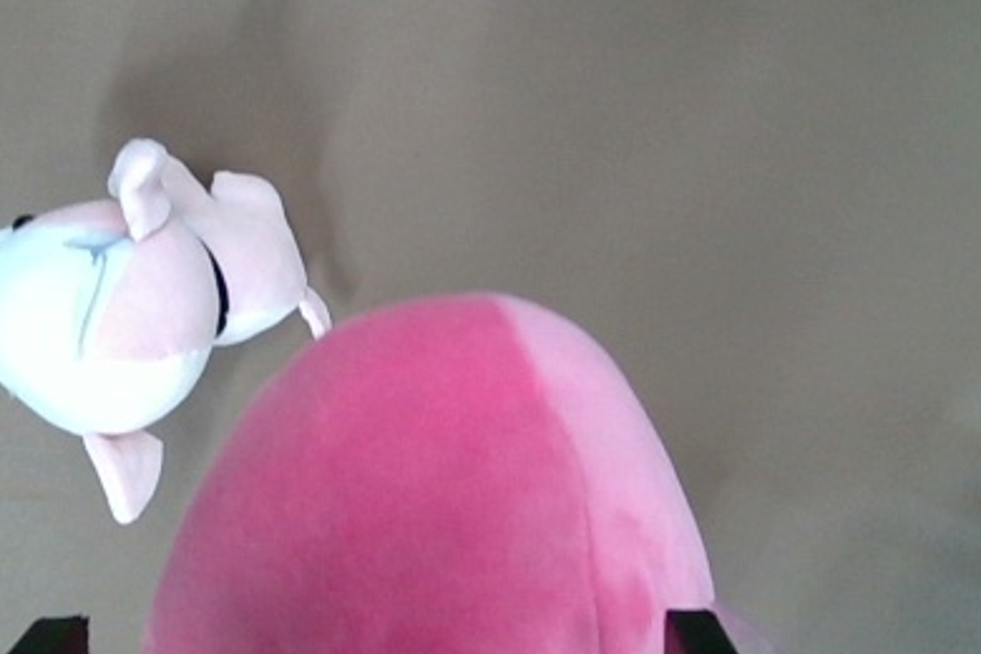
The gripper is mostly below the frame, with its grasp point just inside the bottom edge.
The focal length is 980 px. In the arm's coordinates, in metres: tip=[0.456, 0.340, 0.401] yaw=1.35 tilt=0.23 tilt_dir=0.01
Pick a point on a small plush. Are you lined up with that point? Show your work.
Small plush: pixel (96, 308)
Going straight down, the gripper lands at: (376, 515)
Offset right in the picture ≈ -0.115 m
Offset up in the picture ≈ -0.033 m (as if seen from straight overhead; perspective puts the point's pixel above the landing spot)
Picture right, in the arm's axes = (cos(yaw), sin(yaw)) = (cos(1.35), sin(1.35)) = (0.219, 0.976)
Picture up, in the arm's axes = (-sin(yaw), cos(yaw)) = (-0.976, 0.219)
Move = offset right * picture right + offset up * picture up = -0.115 * (0.219, 0.976) + (-0.033) * (-0.976, 0.219) = (0.007, -0.119) m
New position = tip + move = (0.456, 0.340) + (0.007, -0.119) = (0.463, 0.221) m
Length of the move = sqrt(0.007^2 + (-0.119)^2) = 0.119 m
Lined up (within 0.02 m)? 0.119 >= 0.02, so no
